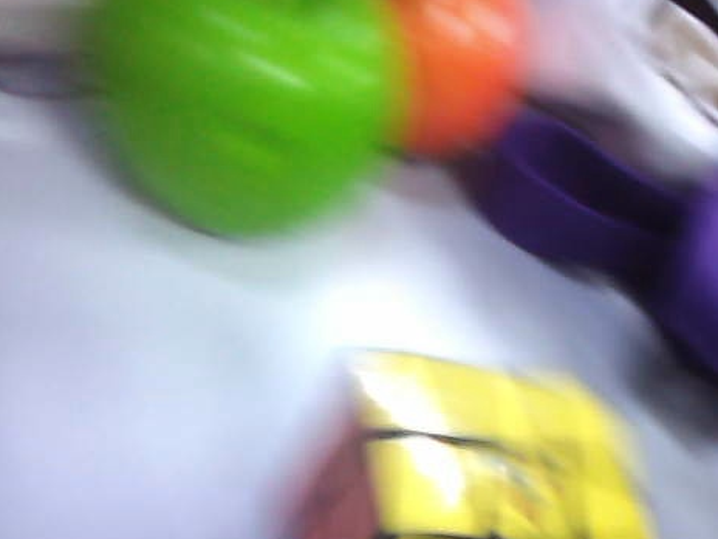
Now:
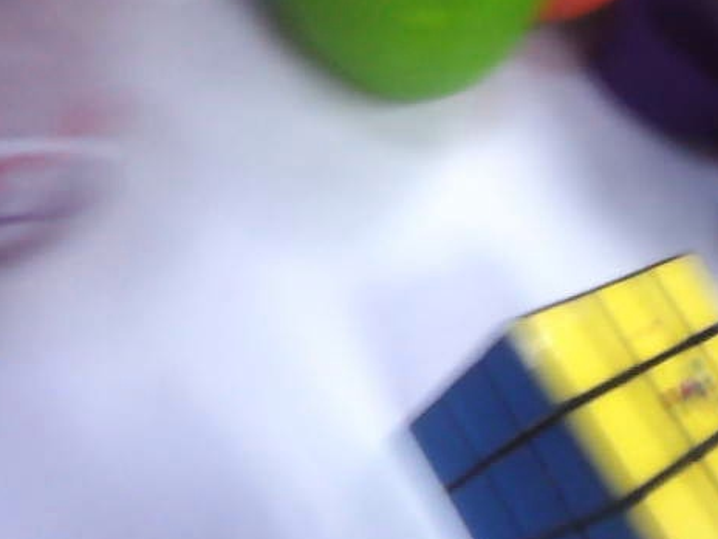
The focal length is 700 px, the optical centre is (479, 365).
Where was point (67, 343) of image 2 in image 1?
out of view
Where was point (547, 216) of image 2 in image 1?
[421, 350]
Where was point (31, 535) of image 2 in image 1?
out of view
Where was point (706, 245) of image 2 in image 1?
[603, 373]
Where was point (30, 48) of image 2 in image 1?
out of view
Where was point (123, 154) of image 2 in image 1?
out of view
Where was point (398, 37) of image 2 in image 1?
[235, 175]
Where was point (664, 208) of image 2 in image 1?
[557, 336]
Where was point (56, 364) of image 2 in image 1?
out of view
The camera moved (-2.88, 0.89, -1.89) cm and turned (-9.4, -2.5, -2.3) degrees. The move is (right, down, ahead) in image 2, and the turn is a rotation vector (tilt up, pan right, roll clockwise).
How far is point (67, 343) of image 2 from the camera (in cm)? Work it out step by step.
In image 1: out of view, so can't triangulate
Depth ≈ 14.0 cm
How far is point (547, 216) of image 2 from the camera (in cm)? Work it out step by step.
In image 1: (421, 350)
Lens distortion: small
Without the rotation = (421, 350) rotated by (9.4, 2.5, 2.3) degrees = (454, 232)
Shift in x = 454 − 547 = -93 px
Pixels from centre = 454 − 479 = -25 px
Depth = (focal length × move right − pixels from centre × move ahead) ÷ shift = (700 × (-2.88) − (-25) × (-1.89)) ÷ (-93) = (-2016 − 47.25) ÷ (-93) = -2063.25 ÷ (-93) = 22.2 cm
